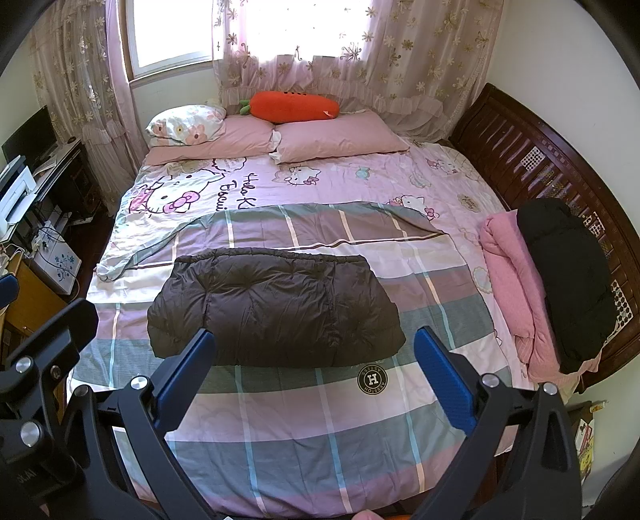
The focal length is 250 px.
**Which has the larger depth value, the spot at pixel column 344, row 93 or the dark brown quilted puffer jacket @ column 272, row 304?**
spot at pixel column 344, row 93

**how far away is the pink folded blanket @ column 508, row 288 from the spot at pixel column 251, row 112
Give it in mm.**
1473

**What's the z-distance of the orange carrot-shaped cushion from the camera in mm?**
1129

